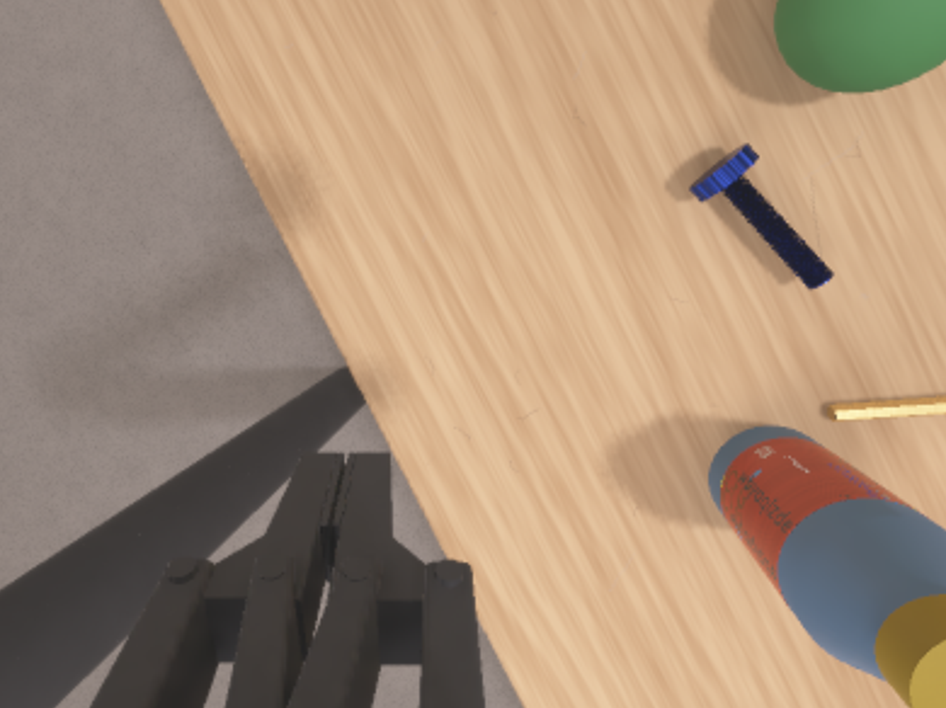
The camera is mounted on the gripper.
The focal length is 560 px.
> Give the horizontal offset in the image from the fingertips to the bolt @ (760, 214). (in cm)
It's 13.9 centimetres right.
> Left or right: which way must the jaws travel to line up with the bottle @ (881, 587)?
right
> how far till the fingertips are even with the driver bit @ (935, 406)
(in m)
The driver bit @ (935, 406) is 0.082 metres ahead.
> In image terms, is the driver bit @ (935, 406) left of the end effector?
no
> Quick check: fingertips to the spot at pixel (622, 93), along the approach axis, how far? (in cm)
The spot at pixel (622, 93): 13.9 centimetres.
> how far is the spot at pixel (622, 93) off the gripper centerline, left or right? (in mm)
Roughly 95 millimetres right for the spot at pixel (622, 93).
